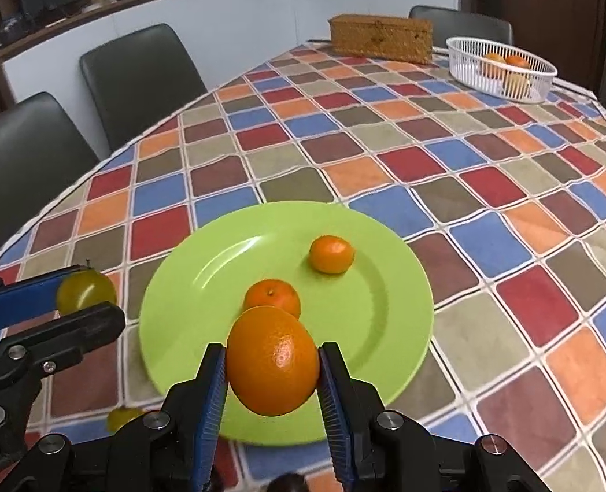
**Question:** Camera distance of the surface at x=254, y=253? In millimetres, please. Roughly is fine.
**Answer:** about 311 mm

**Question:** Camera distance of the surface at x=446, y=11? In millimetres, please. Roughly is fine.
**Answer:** about 934 mm

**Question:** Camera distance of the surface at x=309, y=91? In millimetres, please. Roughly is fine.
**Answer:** about 620 mm

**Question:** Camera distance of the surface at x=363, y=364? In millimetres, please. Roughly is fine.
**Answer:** about 223 mm

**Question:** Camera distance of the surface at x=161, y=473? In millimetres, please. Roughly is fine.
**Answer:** about 60 mm

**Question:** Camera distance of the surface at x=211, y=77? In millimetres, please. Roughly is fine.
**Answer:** about 1309 mm

